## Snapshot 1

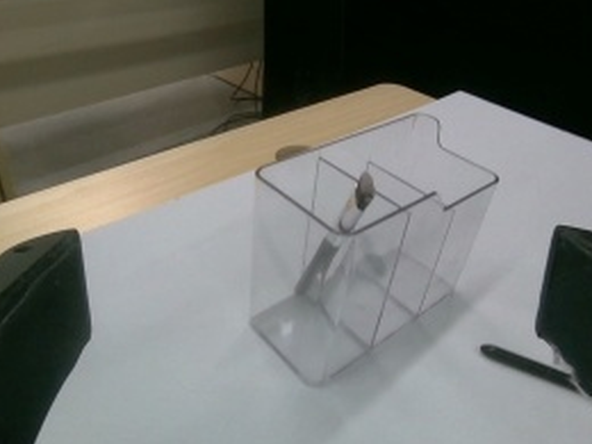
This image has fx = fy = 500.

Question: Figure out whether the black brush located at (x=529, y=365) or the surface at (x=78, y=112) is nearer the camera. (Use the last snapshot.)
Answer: The black brush located at (x=529, y=365).

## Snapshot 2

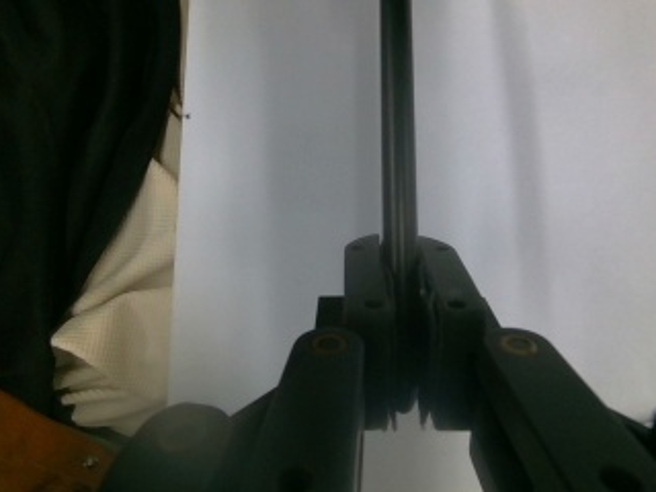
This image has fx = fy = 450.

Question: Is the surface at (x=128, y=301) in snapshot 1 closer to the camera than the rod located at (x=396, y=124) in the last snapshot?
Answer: No.

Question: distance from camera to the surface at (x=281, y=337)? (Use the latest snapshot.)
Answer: 0.163 m.

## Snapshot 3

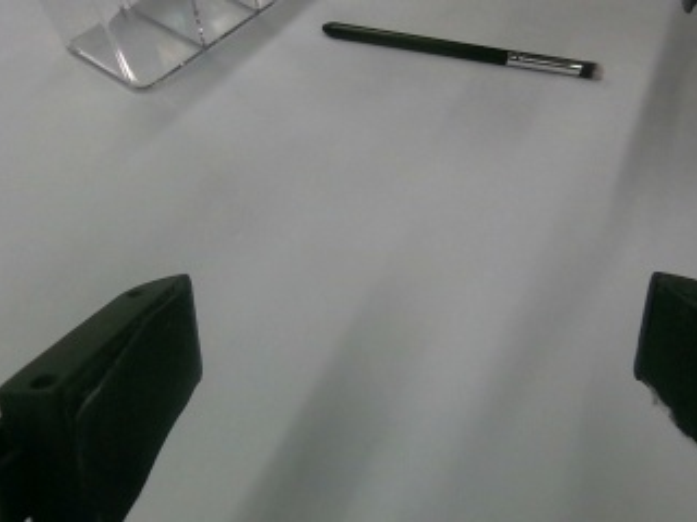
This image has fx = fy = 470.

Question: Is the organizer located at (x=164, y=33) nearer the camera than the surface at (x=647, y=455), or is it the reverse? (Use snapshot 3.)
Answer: The surface at (x=647, y=455).

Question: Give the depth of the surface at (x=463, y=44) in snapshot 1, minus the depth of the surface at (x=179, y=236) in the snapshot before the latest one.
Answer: 0.957 m.

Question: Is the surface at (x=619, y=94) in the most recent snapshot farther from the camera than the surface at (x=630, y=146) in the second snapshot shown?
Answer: Yes.

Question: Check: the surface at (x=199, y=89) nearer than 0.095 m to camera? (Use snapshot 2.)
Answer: No.

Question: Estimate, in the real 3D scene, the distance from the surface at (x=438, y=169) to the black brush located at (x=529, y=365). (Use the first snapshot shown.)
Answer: 0.119 m.

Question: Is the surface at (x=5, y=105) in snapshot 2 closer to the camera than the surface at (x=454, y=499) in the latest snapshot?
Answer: No.

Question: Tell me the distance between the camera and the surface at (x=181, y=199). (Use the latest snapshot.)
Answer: 0.202 m.

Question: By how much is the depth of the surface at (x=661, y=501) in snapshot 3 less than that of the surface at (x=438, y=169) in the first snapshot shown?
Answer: 0.150 m.

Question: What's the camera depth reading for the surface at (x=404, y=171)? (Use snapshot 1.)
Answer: 0.306 m.

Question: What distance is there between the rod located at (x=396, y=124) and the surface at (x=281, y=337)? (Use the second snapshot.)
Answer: 0.095 m.

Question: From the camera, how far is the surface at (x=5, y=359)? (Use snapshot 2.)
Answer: 0.244 m.

